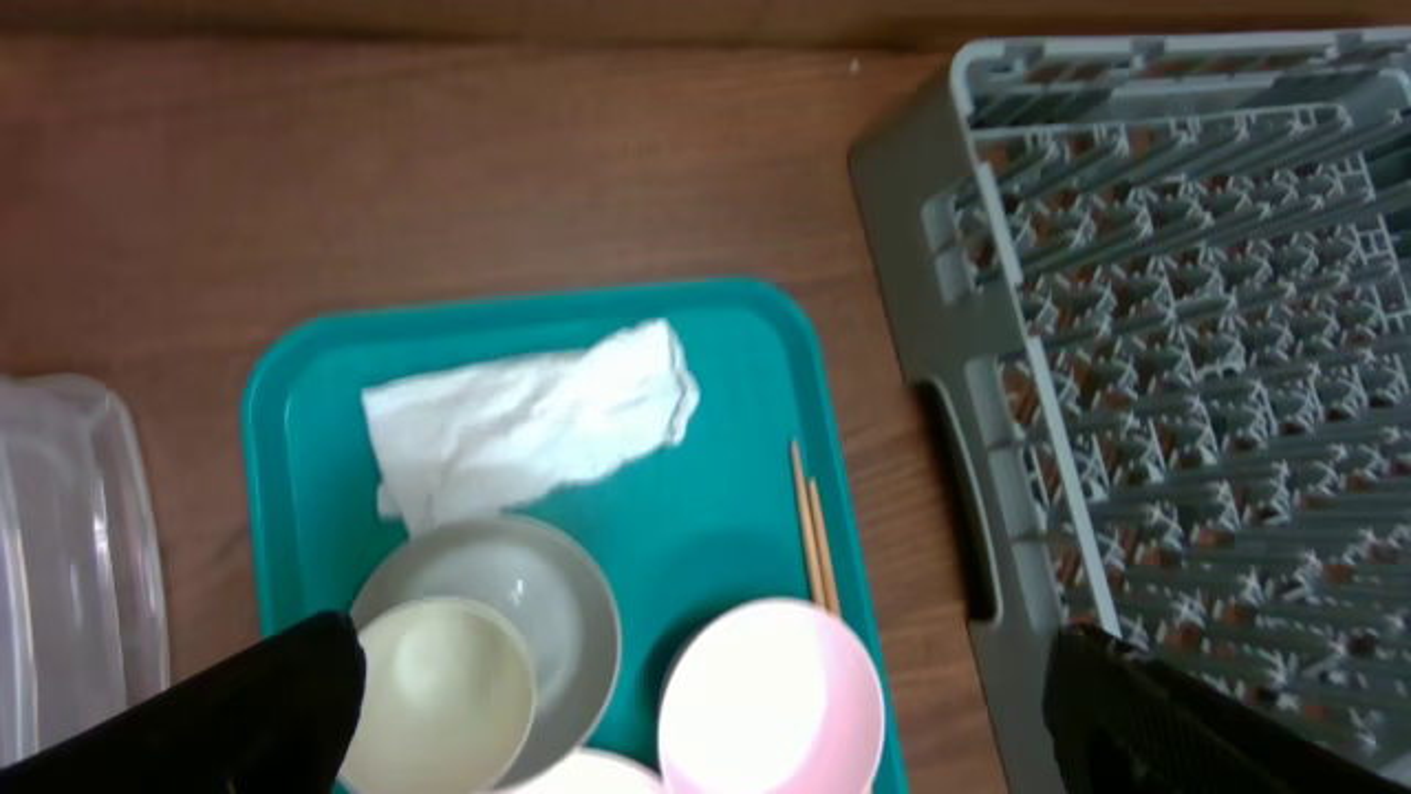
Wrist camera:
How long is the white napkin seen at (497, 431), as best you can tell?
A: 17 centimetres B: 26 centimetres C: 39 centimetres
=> A
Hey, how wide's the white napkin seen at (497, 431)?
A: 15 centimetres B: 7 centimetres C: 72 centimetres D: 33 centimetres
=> B
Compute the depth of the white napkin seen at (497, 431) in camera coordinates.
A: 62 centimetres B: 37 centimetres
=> B
